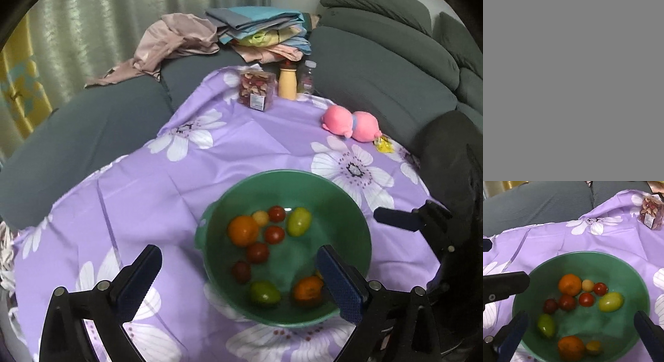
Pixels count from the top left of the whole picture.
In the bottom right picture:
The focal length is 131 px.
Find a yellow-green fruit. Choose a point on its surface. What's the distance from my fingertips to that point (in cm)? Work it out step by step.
Where the fingertips would meet: pixel (583, 311), depth ≈ 12.9 cm
Yellow-green fruit: pixel (611, 302), depth ≈ 22.2 cm
Ahead = object depth − fingertip depth = 22.2 − 12.9 = 9.3 cm
Right of the fingertips ≈ 4.8 cm
Down from the fingertips ≈ 1.1 cm
Straight-line distance = √(ahead² + right² + down²) = √(9.3² + 4.8² + 1.1²) = 10.5 cm
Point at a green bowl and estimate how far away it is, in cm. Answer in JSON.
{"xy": [582, 255], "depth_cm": 25.0}
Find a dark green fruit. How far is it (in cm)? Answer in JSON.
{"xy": [546, 325], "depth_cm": 20.0}
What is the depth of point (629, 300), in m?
0.217
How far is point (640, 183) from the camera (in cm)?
44.9
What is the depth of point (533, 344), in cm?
15.6
